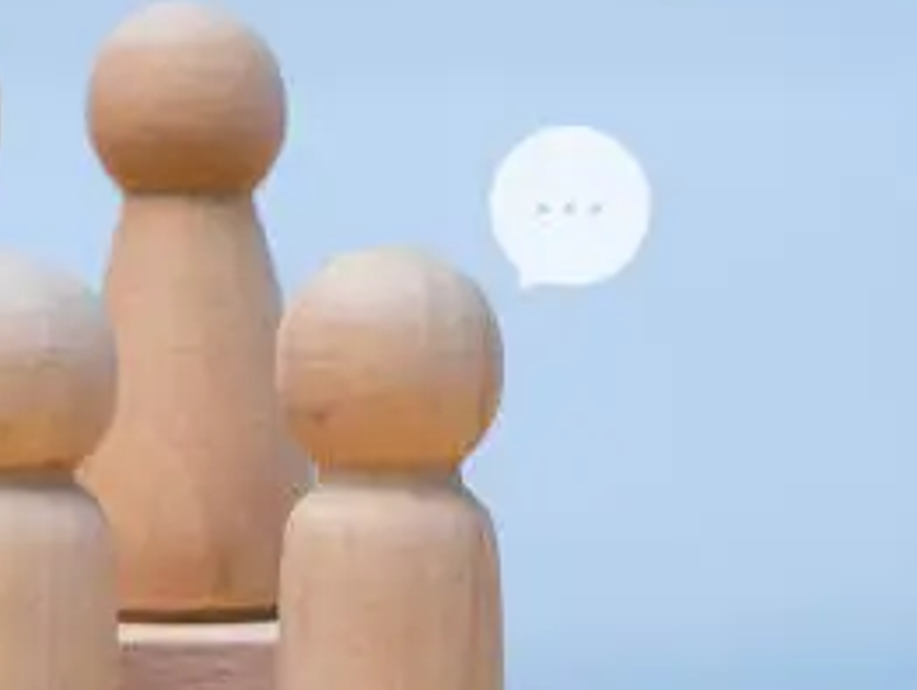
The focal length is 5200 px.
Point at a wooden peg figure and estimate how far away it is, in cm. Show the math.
Pixel: (194, 313)
Edge pixels: (180, 5), (201, 614)
Size in pixels = sqrt((201 - 180)**2 + (614 - 5)**2) = 609 px
Real size ~ 5.5 cm
Distance from the camera = focal length * real size / size in pixels = 5200 * 5.5 / 609 = 47.0 cm
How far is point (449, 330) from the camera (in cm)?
40.9
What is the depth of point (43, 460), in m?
0.408
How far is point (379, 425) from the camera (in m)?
0.408
